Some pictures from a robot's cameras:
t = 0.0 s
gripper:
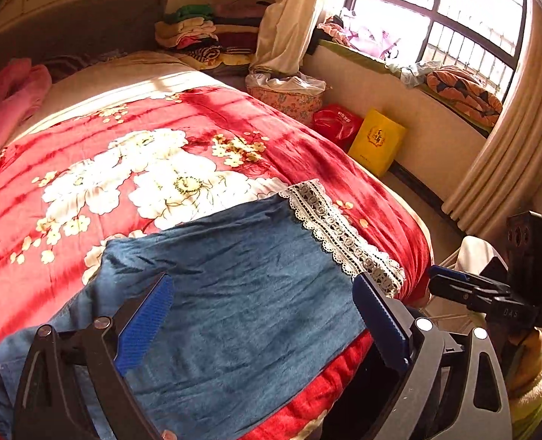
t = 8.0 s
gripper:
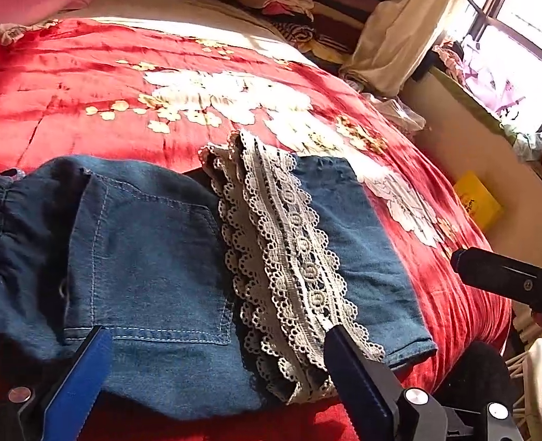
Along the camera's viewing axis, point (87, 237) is 5.5 in out.
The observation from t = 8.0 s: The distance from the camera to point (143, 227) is 7.0 in.
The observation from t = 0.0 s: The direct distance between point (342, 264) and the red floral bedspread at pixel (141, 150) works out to 14.6 in.
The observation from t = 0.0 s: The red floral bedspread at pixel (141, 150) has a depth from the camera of 13.9 in.
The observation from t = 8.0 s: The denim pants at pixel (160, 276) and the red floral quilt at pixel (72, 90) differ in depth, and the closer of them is the denim pants.
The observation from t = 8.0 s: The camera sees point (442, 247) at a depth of 15.5 in.
